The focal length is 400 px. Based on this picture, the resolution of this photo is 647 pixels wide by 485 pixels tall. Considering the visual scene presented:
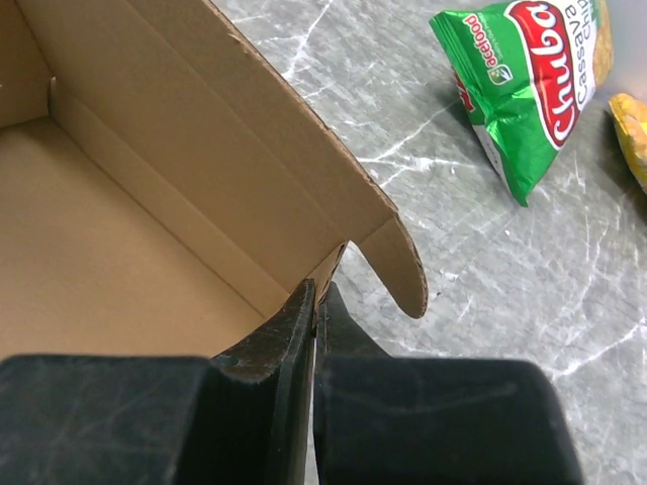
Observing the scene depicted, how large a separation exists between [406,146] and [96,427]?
1.151ft

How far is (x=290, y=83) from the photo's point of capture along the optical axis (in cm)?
33.0

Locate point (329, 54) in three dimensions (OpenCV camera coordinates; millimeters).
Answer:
(-2, -168, 357)

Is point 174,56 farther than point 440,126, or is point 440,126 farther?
point 440,126

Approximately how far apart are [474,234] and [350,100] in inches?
6.37

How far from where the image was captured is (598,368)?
357 millimetres

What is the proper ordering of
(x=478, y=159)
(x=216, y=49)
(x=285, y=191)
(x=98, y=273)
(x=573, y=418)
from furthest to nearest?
(x=478, y=159), (x=573, y=418), (x=98, y=273), (x=285, y=191), (x=216, y=49)

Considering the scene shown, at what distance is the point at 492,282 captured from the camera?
34.2 centimetres

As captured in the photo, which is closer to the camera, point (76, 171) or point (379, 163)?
point (76, 171)

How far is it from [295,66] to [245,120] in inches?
8.83

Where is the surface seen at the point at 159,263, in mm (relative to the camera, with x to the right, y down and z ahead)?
(-106, 14, 244)

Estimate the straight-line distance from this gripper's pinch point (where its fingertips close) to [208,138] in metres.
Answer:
0.08

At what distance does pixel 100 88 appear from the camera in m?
0.19

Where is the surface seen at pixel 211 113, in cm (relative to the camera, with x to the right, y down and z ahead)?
(-4.5, -4.8, 15.0)

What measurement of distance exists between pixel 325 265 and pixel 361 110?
8.85 inches

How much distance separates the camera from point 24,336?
0.679ft

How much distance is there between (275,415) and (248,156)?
0.392 feet

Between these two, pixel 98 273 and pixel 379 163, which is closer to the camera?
pixel 98 273

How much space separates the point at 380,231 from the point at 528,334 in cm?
26.8

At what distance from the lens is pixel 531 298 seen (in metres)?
0.35

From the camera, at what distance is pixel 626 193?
18.04 inches

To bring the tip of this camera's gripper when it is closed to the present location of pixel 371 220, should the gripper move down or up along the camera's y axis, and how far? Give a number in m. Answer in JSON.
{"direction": "up", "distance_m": 0.025}

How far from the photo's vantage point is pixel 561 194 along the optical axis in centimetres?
41.5

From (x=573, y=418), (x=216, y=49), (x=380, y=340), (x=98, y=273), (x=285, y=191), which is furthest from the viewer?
(x=573, y=418)

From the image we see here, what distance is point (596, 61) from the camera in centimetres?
36.9

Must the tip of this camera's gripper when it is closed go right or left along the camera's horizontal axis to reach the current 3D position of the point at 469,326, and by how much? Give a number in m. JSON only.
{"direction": "right", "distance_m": 0.117}

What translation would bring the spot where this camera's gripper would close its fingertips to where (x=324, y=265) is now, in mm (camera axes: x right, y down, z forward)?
(2, -8, 16)
